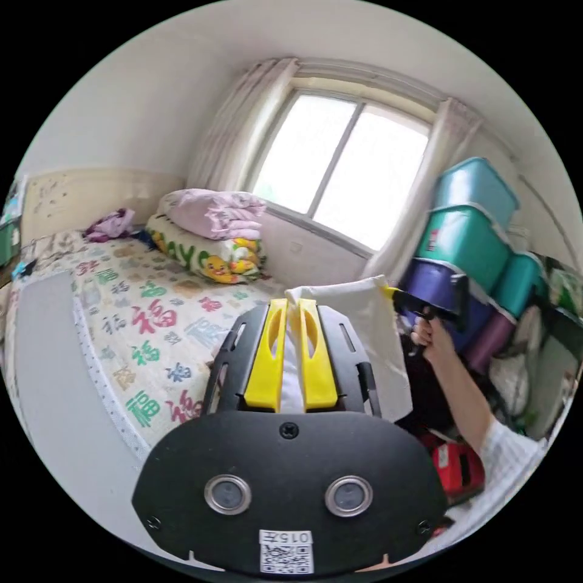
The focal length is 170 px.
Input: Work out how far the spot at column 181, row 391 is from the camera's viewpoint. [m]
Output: 0.434m.
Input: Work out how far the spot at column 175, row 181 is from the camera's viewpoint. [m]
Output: 1.395m.
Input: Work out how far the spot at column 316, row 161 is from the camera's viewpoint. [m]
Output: 1.215m.
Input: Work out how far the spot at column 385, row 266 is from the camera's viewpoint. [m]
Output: 0.987m.
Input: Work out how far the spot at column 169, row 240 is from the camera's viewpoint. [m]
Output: 0.950m.
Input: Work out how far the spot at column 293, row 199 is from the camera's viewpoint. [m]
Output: 1.413m.
